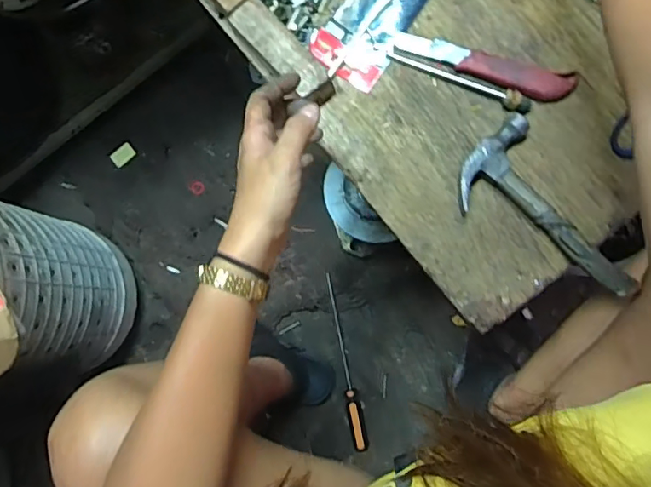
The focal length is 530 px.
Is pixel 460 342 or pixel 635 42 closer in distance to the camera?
pixel 635 42

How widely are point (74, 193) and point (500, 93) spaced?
0.723 m

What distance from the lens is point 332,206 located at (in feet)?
2.494

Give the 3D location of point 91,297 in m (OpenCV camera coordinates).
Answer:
(-0.314, 0.073, 0.711)

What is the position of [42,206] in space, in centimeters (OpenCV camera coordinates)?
(-49.2, -6.4, 91.9)

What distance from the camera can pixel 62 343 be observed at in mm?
662

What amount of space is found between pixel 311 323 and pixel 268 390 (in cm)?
18.2

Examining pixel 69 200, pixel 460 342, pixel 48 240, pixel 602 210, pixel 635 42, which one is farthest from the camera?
pixel 69 200

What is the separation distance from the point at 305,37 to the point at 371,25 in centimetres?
7.3

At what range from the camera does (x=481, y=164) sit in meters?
0.531

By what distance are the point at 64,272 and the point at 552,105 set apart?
0.598m

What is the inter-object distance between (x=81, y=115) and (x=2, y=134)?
5.34 inches

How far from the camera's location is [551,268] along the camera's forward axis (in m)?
0.536

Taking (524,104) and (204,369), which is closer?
(204,369)

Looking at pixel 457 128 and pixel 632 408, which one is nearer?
pixel 632 408

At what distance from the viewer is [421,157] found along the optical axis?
560mm

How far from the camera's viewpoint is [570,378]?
0.599m

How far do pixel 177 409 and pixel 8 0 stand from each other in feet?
2.059

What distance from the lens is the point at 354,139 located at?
0.565 m

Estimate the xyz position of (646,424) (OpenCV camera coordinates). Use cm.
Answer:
(15.0, 8.4, 24.7)

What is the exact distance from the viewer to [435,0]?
57.4cm

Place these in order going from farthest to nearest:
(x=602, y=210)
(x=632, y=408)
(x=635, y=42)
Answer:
(x=602, y=210) > (x=635, y=42) > (x=632, y=408)

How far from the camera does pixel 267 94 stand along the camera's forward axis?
1.400ft
